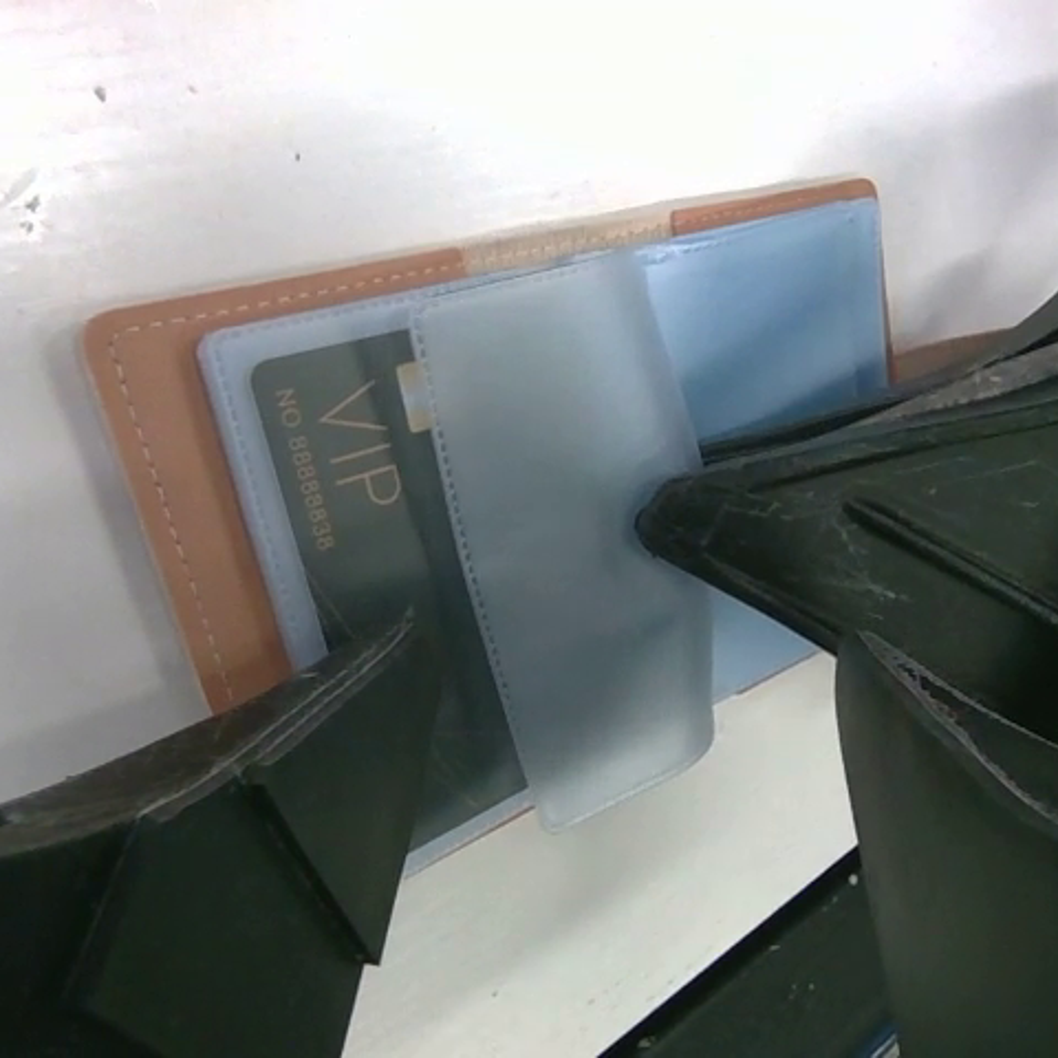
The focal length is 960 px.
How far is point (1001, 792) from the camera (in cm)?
8.1
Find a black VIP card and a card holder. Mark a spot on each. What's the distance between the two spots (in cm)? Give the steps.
Black VIP card: at (353, 463), depth ≈ 14.8 cm
Card holder: at (554, 386), depth ≈ 16.7 cm
Gap across the image ≈ 3.3 cm
Depth gap = 16.7 - 14.8 = 1.9 cm
Distance = sqrt(gap across the image^2 + depth gap^2) = sqrt(3.3^2 + 1.9^2) = 3.8 cm
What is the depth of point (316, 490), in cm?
14.6
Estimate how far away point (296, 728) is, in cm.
9.9
